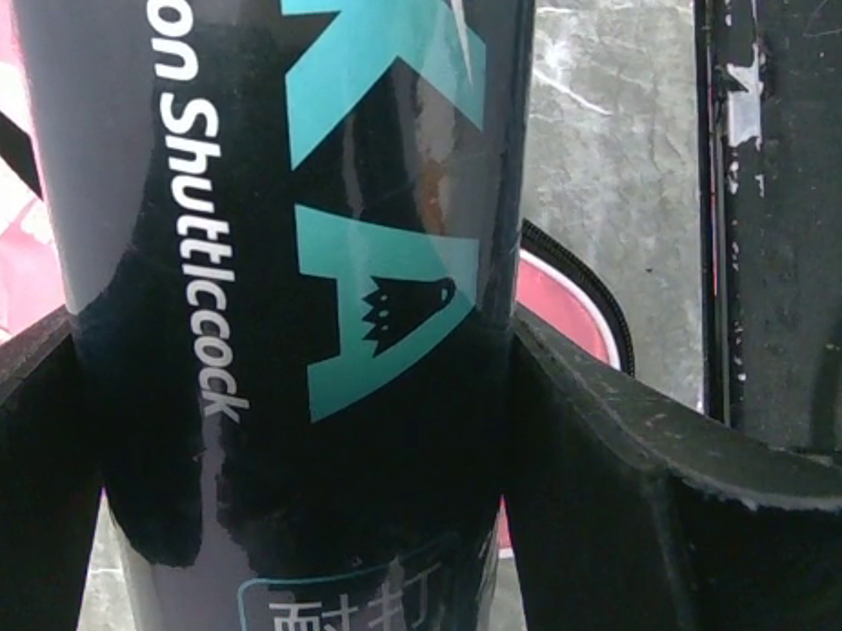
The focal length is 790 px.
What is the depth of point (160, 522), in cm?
10.8
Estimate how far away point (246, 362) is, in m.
0.09
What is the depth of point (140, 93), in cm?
7.9
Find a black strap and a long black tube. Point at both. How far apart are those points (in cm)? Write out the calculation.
Black strap: at (0, 131), depth: about 33.4 cm
Long black tube: at (279, 106), depth: about 7.8 cm
Gap across the image: about 14.2 cm
Depth gap = 33.4 - 7.8 = 25.6 cm
Total distance = sqrt(gap across the image^2 + depth gap^2) = sqrt(14.2^2 + 25.6^2) = 29.3 cm
